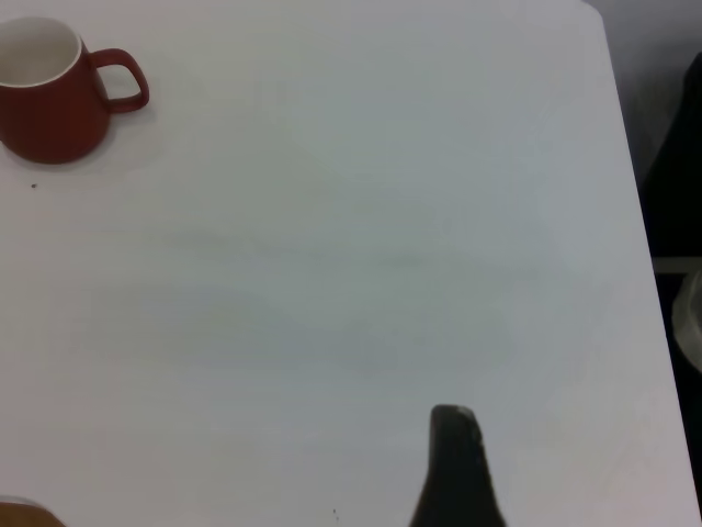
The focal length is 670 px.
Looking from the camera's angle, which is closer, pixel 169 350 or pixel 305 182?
pixel 169 350

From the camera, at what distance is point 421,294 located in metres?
0.520

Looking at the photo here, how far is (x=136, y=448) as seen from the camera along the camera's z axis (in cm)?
44.9

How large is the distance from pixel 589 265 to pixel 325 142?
246 mm

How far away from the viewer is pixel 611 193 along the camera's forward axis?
0.582 meters

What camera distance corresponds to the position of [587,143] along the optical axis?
1.999 feet

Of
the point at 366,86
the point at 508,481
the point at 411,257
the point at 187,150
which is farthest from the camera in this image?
the point at 366,86

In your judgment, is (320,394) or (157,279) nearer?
(320,394)

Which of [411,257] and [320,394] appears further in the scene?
[411,257]

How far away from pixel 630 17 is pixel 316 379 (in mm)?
616

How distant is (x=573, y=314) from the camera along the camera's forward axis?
20.47 inches

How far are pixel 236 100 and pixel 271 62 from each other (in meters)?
0.058

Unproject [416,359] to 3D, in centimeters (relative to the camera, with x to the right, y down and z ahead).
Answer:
(5.3, 6.7, 49.3)

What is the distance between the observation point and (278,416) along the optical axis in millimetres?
466

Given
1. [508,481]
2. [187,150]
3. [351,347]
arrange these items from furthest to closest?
[187,150], [351,347], [508,481]

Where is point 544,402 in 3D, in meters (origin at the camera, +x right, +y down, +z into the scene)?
(0.143, 0.096, 0.482)

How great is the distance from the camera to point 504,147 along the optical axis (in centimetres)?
60.1

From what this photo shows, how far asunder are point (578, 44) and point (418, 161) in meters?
0.231

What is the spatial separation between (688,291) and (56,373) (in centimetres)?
74.0

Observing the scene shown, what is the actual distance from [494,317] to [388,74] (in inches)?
10.46

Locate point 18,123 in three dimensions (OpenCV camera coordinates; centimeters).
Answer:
(-24.6, -11.0, 50.6)

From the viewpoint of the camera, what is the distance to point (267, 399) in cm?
47.1

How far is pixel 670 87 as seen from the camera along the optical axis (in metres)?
0.899
